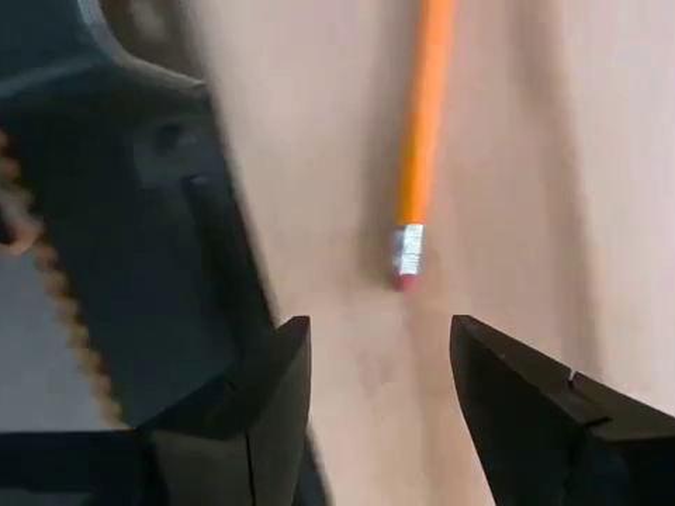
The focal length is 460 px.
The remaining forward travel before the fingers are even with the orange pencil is 3 cm.
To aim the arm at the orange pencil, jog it 1 cm right and 7 cm up.
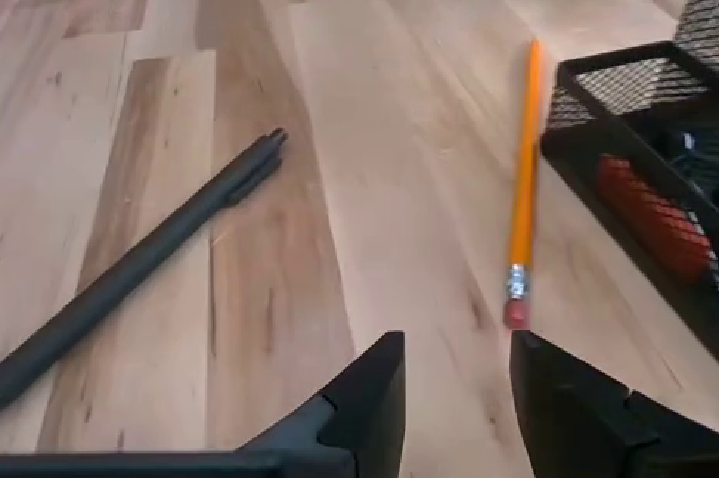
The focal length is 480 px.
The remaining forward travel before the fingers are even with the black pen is 2 cm.
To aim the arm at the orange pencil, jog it 3 cm right and 1 cm up.
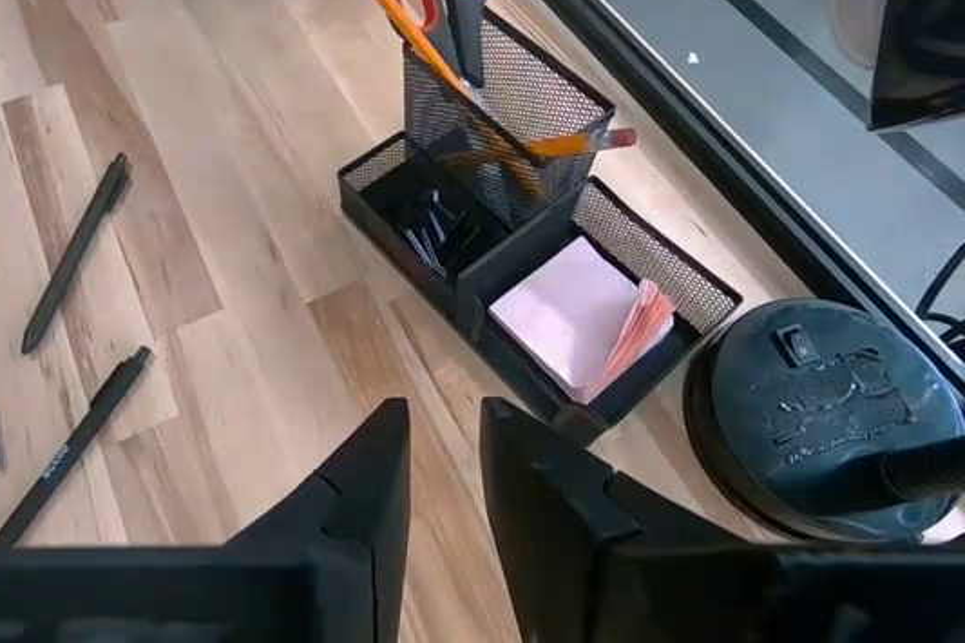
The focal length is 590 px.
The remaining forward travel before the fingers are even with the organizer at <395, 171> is 28 cm.
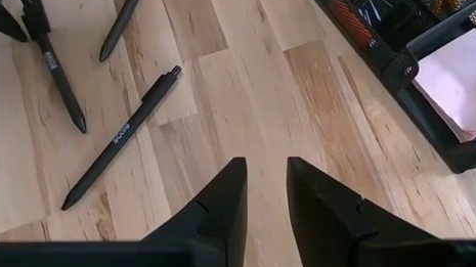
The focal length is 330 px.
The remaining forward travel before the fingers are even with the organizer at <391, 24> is 20 cm.
